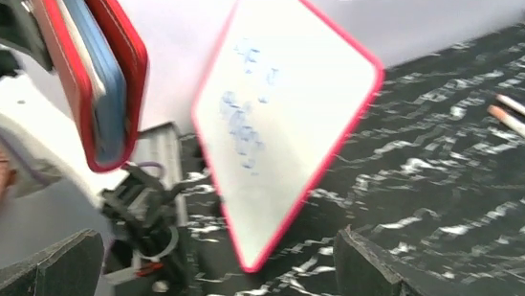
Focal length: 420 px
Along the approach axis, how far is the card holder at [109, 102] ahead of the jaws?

About 1.0 inches.

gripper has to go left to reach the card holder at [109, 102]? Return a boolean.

True

